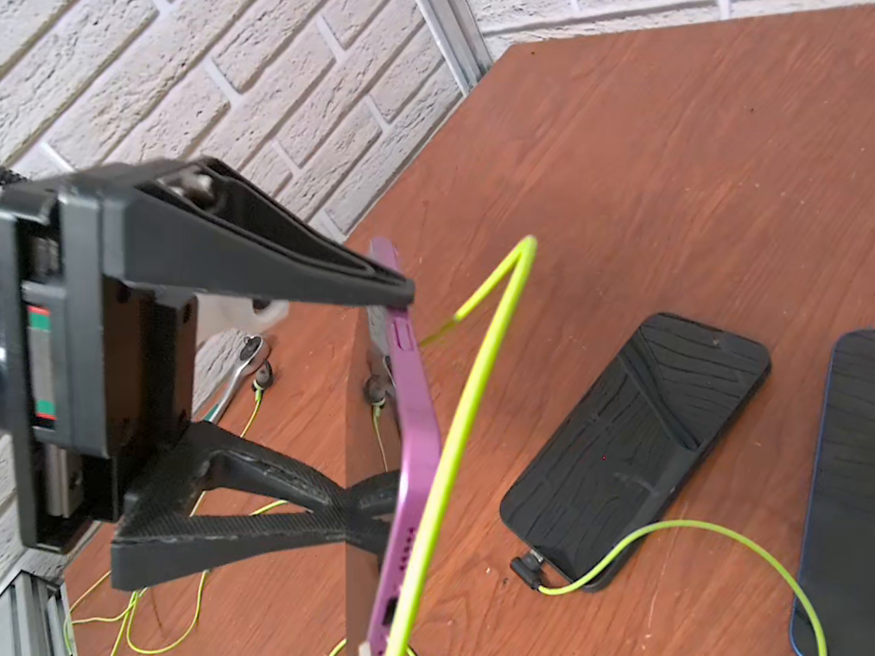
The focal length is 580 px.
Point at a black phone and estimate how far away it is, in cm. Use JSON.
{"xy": [681, 380], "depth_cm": 30.0}
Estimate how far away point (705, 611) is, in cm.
24.4
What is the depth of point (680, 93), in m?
0.431
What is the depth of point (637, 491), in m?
0.282
